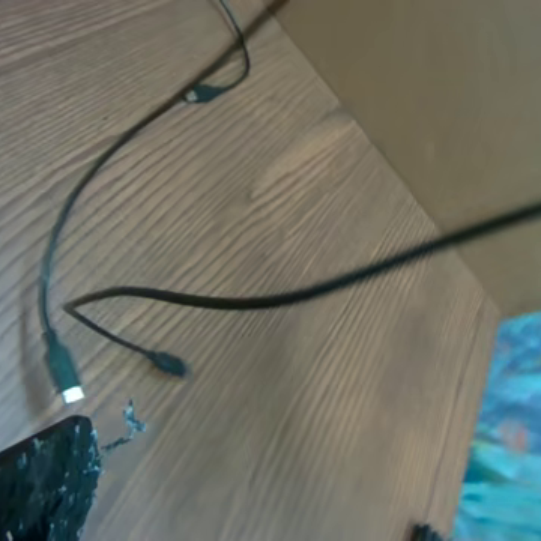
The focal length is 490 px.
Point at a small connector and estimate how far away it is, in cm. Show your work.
Position in the image: (59, 359)
Edges: (49, 330), (73, 402)
Apparent size = √((73 − 49)² + (402 − 330)²) = 76 px
Physical size ≈ 5.3 cm
Distance from the camera = focal length × physical size / apparent size = 490 × 5.3 / 76 = 34.2 cm
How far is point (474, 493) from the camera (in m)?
1.23
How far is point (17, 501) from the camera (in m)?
0.07
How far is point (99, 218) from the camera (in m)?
0.40
